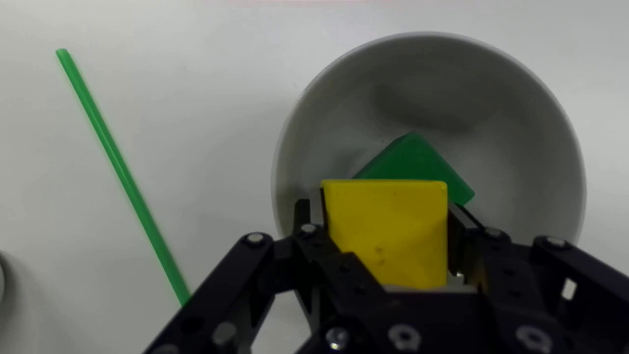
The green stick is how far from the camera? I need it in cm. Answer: 26.8
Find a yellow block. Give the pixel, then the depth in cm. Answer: 388,226, 15.3 cm
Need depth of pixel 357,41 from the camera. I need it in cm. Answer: 26.5
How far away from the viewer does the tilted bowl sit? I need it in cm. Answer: No tilted bowl in view.
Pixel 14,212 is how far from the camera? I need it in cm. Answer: 27.2
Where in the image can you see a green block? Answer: 413,160
